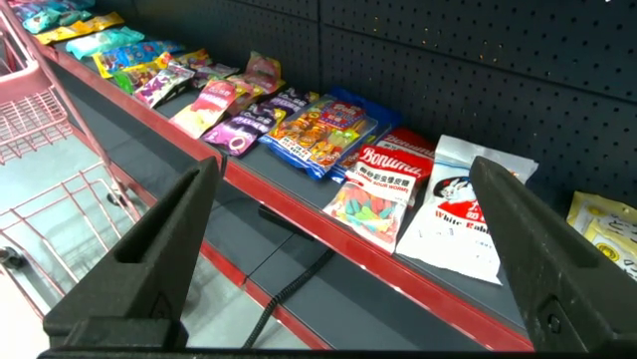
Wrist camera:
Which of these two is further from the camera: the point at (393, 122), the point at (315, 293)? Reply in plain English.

Of the point at (393, 122) and the point at (315, 293), the one with the larger depth is the point at (315, 293).

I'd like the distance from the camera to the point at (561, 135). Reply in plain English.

The point at (561, 135) appears at a camera distance of 52.6 centimetres.

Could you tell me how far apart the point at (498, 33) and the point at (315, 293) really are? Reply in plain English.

distance from the point at (498, 33) to the point at (315, 293) is roughly 69.3 centimetres

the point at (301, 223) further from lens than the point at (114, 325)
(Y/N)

Y

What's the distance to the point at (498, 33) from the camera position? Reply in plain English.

Measured from the camera, the point at (498, 33) is 49.9 centimetres away.

